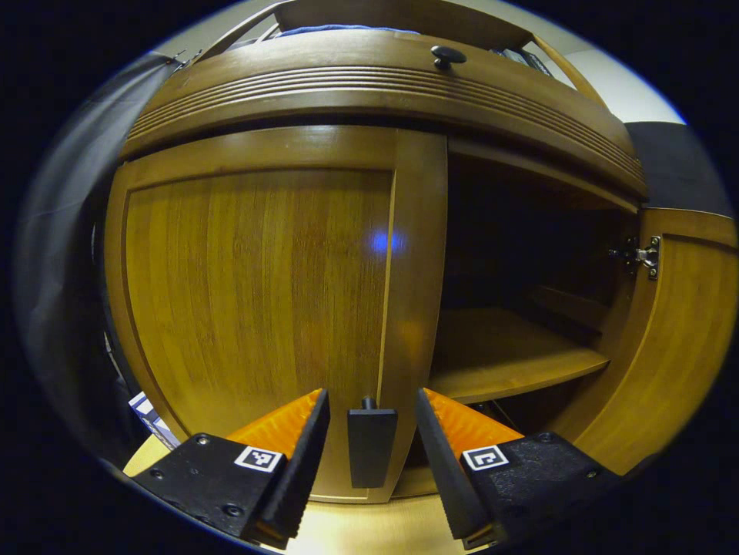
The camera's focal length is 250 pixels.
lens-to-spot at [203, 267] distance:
12.8 centimeters
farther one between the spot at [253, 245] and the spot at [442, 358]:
the spot at [442, 358]
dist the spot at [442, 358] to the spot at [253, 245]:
20.3 centimeters
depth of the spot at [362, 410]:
13.1 centimeters
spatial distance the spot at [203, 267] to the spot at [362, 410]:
14.0 centimeters
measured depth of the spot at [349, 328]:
14.4 centimeters
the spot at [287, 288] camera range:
13.6 centimeters
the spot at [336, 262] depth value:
13.4 centimeters
